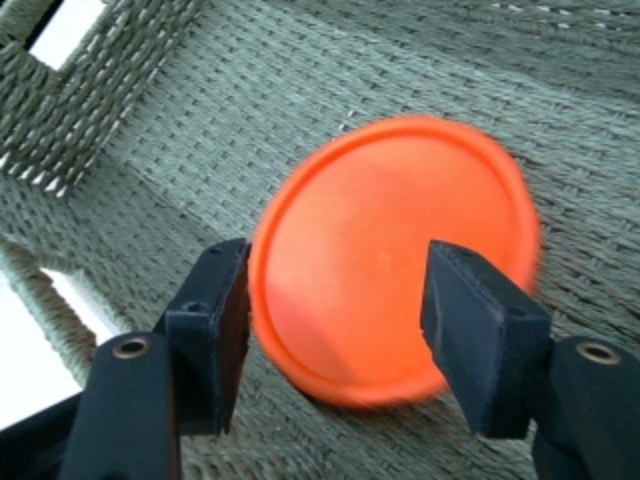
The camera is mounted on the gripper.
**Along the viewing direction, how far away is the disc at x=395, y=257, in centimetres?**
21.5

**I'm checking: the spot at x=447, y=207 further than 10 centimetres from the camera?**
yes

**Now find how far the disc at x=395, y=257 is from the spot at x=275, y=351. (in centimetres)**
7.6

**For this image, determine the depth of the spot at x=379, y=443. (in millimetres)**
209

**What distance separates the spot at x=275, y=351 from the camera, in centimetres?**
21.9

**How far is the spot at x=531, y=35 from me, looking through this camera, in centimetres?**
24.7

